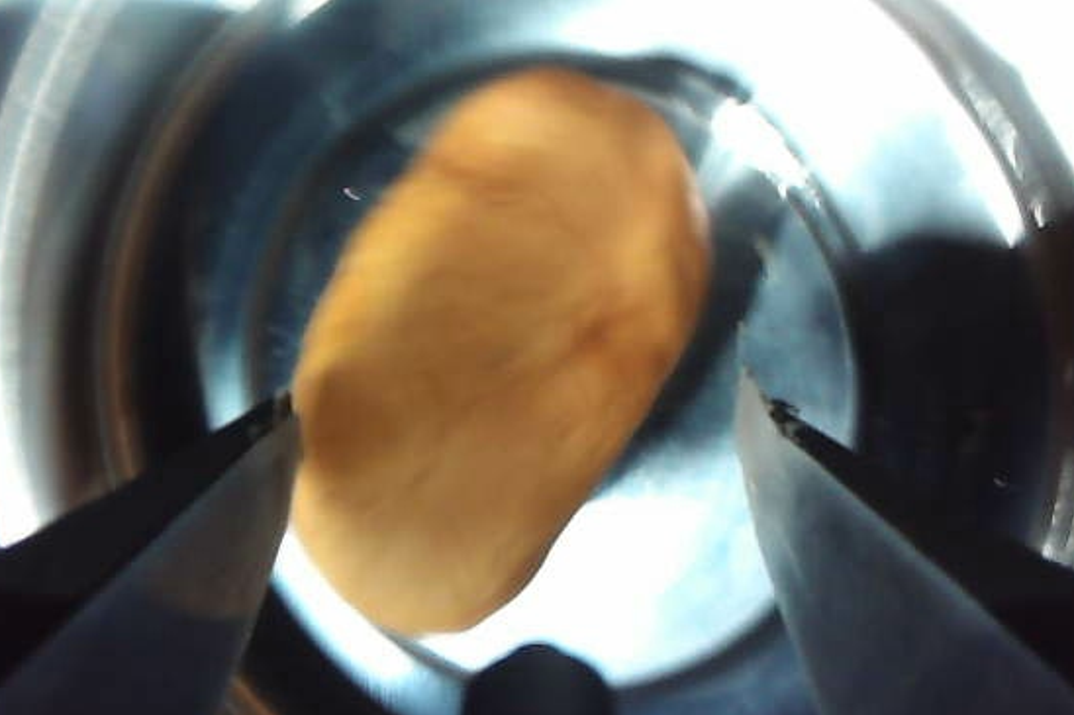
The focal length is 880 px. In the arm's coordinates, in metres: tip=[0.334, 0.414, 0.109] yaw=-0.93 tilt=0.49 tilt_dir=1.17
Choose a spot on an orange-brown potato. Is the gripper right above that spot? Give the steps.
Orange-brown potato: pixel (496, 347)
Spot straight below the gripper: (522, 416)
Error right in the image ≈ 0.000 m
Error up in the image ≈ 0.011 m
Image right, in the arm's axes = (cos(yaw), sin(yaw)) = (cos(-0.93), sin(-0.93)) = (0.598, -0.802)
Image up, in the arm's axes = (-sin(yaw), cos(yaw)) = (0.802, 0.598)
Move = error right × image right + error up × image up = 0.000 × (0.598, -0.802) + 0.011 × (0.802, 0.598) = (0.009, 0.007) m
Goal = tip + move = (0.334, 0.414) + (0.009, 0.007) = (0.343, 0.421) m
Distance to move = √(0.009² + 0.007²) = 0.011 m
Lined up (within 0.02 m)? 0.011 < 0.02, so yes
